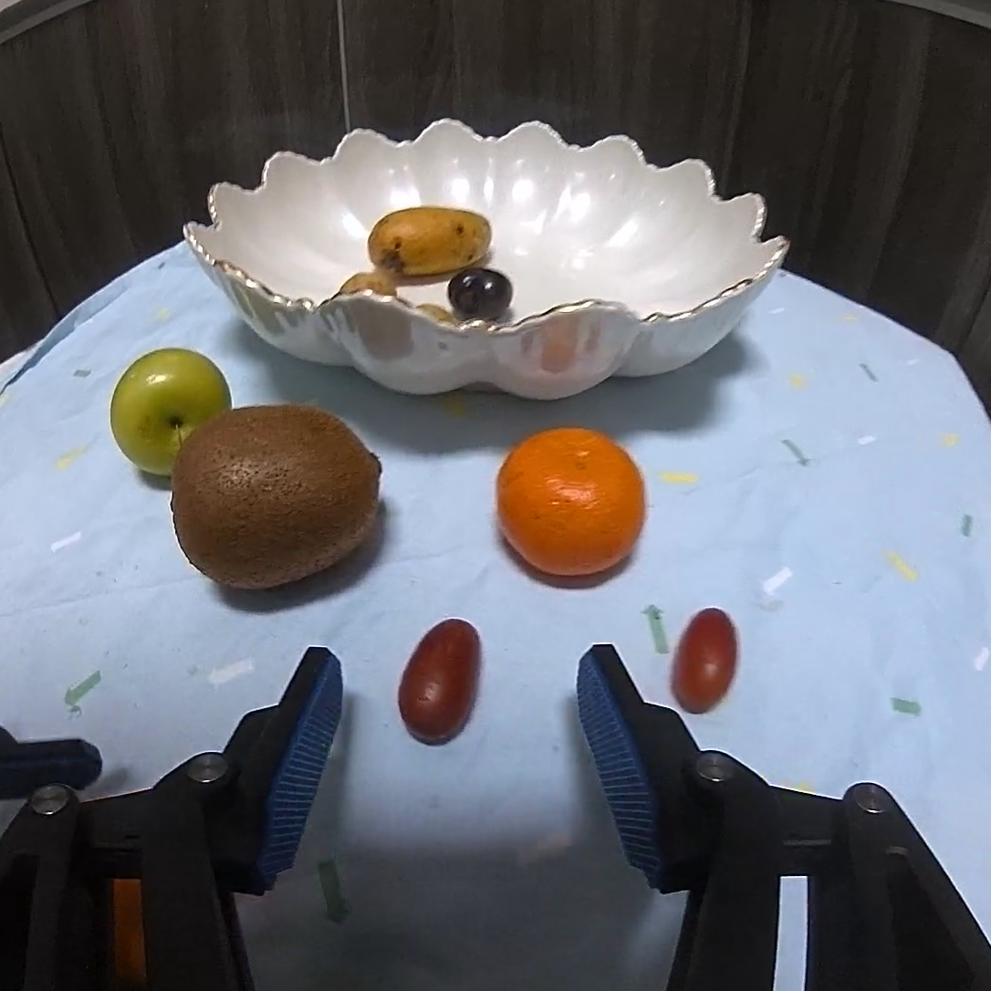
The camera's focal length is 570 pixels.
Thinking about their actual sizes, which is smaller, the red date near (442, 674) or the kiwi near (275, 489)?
The red date.
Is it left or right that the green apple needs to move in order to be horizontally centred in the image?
Right.
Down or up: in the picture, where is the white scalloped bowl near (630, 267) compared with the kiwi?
Up.
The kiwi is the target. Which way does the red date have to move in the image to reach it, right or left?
Left.
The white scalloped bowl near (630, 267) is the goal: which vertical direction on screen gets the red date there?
Up.
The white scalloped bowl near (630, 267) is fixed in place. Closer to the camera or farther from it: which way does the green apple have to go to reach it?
Farther.
